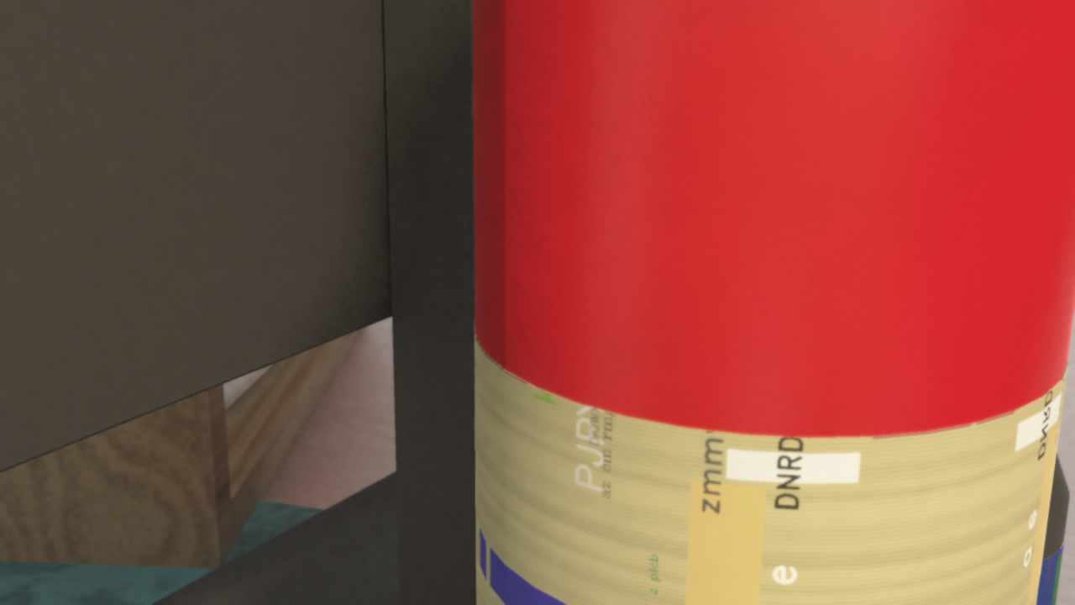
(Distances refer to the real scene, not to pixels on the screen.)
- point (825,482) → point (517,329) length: 1.8 in
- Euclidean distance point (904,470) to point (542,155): 2.4 in
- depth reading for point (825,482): 6.6 in
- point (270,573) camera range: 16.9 in
